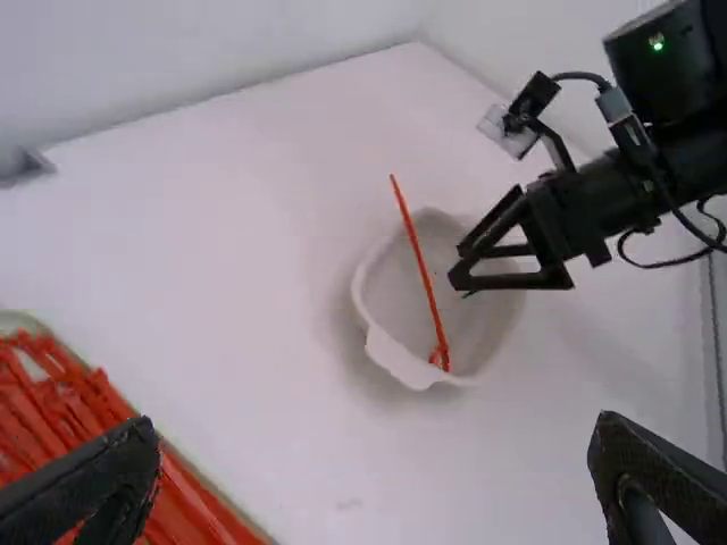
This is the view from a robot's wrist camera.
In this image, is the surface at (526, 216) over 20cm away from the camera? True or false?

true

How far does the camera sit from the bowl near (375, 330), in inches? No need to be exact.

Its depth is about 13in.

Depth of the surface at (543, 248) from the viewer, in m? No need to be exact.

The camera is 0.29m from the surface at (543, 248).

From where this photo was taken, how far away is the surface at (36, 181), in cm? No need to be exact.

Depth: 36cm.

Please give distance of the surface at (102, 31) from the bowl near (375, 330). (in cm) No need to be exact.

That's roughly 35cm.

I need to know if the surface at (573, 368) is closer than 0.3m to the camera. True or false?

false

